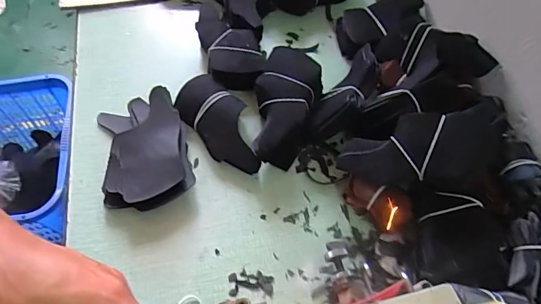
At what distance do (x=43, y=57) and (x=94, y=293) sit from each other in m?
1.60

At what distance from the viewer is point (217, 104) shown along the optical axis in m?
0.51

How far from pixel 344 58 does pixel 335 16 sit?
0.08 m

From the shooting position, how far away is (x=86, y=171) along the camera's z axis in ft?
1.60

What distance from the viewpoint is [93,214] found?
0.46m

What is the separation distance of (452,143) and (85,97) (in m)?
0.46

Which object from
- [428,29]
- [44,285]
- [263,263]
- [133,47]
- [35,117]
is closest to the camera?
[44,285]

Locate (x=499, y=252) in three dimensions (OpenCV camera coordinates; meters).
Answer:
(0.235, 0.103, 0.405)

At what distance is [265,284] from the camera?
42.6cm

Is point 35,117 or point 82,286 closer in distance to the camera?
point 82,286

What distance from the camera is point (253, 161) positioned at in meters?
0.48

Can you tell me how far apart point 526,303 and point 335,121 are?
25.9 centimetres

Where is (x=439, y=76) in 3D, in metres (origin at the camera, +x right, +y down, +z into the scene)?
(0.211, -0.094, 0.491)

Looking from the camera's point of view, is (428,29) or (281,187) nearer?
(281,187)

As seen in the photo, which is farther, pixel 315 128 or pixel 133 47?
pixel 133 47

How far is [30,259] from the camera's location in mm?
212

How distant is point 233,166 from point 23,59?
4.697 ft

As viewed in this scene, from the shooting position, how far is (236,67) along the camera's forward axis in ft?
1.72

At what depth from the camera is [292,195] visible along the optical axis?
480 mm

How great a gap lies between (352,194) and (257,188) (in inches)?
4.50

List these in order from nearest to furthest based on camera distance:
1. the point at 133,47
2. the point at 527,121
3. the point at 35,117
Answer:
the point at 527,121 < the point at 133,47 < the point at 35,117

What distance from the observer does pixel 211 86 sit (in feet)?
1.70

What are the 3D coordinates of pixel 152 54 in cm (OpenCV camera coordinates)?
(-17.5, -14.4, 58.5)
